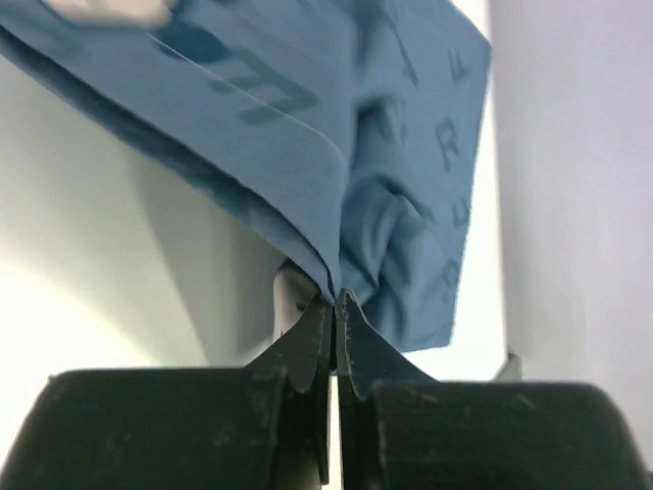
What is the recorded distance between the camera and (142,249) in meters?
0.234

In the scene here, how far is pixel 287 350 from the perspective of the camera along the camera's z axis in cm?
8.8

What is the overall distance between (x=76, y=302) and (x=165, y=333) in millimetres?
56

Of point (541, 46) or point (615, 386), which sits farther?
point (615, 386)

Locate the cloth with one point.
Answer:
(388, 153)

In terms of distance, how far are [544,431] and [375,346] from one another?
60 millimetres

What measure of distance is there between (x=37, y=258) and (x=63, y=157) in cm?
5.3

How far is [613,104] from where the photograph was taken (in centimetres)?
49.6

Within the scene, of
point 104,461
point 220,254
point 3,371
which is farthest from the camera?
point 220,254

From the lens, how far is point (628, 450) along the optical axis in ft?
0.100

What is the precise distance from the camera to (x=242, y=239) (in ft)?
0.929

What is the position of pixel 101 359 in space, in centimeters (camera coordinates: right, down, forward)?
(-13.1, 6.5, 22.5)

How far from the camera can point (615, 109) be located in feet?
1.629

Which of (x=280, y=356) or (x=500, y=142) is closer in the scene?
(x=280, y=356)

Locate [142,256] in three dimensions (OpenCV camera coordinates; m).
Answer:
(-0.112, 0.006, 0.234)

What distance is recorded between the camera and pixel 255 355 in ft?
0.992

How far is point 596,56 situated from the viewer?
48.8 cm

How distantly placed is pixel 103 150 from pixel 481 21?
476 mm
